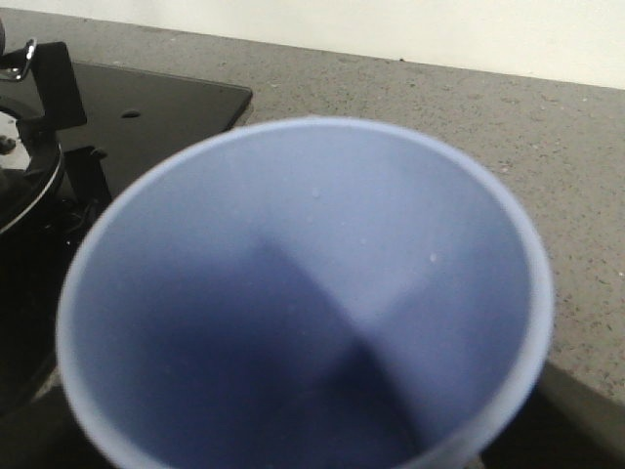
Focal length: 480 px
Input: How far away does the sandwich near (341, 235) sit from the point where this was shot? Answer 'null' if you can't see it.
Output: null
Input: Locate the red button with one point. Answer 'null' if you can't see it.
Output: null
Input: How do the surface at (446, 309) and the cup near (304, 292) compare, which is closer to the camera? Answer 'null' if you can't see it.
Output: The surface at (446, 309) is the nearer one.
